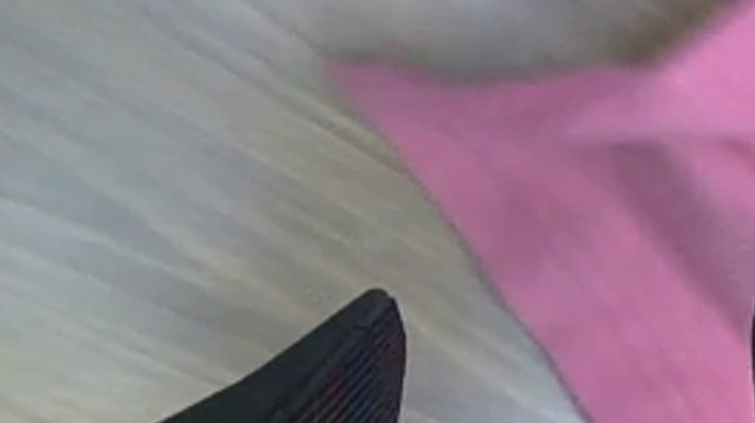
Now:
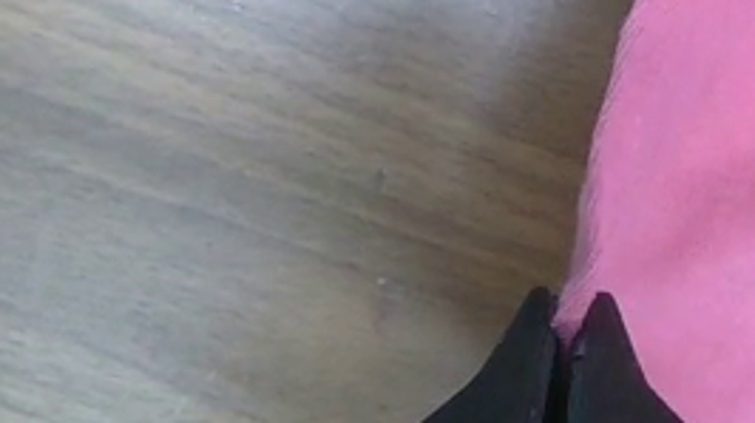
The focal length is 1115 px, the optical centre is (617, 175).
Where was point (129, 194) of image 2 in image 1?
out of view
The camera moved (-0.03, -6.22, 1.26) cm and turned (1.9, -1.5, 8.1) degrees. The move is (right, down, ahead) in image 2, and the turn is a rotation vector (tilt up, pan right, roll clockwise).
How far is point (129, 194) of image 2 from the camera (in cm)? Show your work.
Match in image 1: out of view, so can't triangulate
Estimated depth ≈ 20.6 cm
